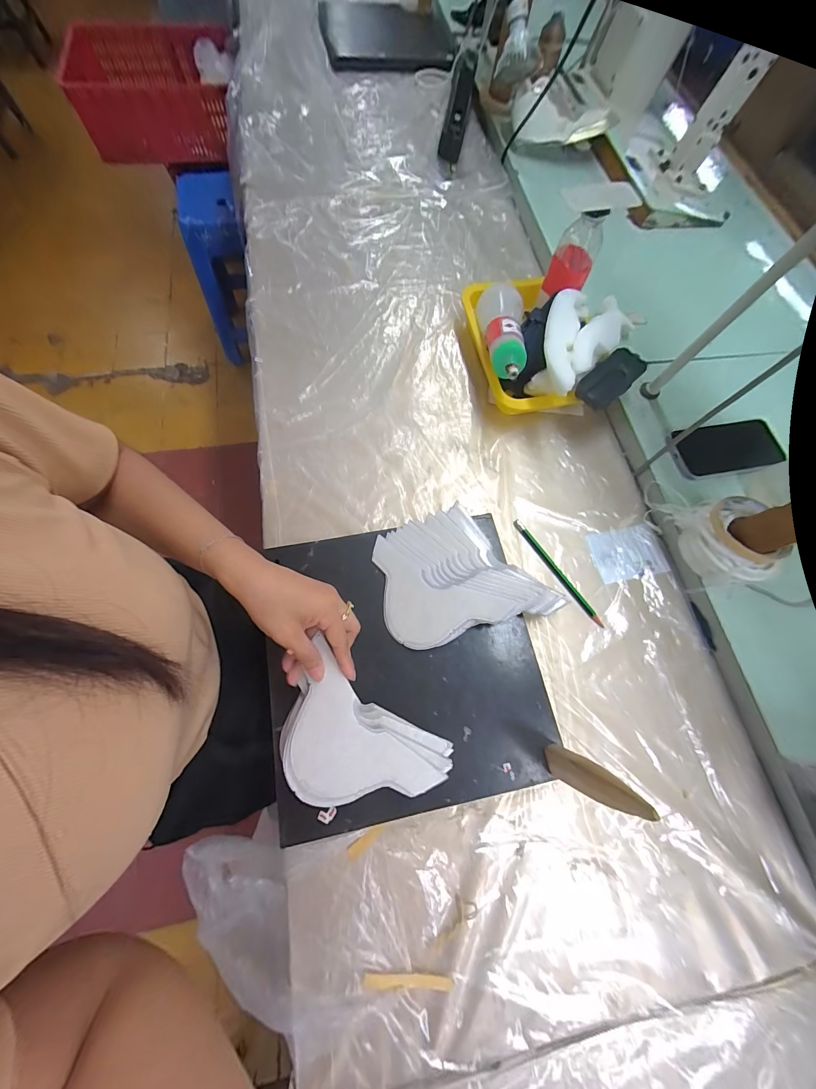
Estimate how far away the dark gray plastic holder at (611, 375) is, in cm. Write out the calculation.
Edge pixels: (584, 404), (636, 354)
Physical size across the view ~ 10.4 cm
Size in the image = sqrt((636 - 584)**2 + (404 - 354)**2) = 72 px
Focal length ~ 350 px
Depth = focal length * physical size / size in the image = 350 * 10.4 / 72 = 50.6 cm
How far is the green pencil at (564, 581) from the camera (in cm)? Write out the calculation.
Edge pixels: (514, 521), (602, 627)
Physical size across the view ~ 18.3 cm
Size in the image = sqrt((602 - 514)**2 + (627 - 521)**2) = 138 px
Depth = focal length * physical size / size in the image = 350 * 18.3 / 138 = 46.4 cm
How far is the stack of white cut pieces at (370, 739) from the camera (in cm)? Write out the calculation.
Edge pixels: (301, 674), (435, 787)
Physical size across the view ~ 16.4 cm
Size in the image = sqrt((435 - 301)**2 + (787 - 674)**2) = 175 px
Depth = focal length * physical size / size in the image = 350 * 16.4 / 175 = 32.8 cm
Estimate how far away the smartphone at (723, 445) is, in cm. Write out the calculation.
Edge pixels: (674, 457), (779, 443)
Physical size across the view ~ 15.1 cm
Size in the image = sqrt((779 - 674)**2 + (457 - 443)**2) = 106 px
Depth = focal length * physical size / size in the image = 350 * 15.1 / 106 = 49.9 cm
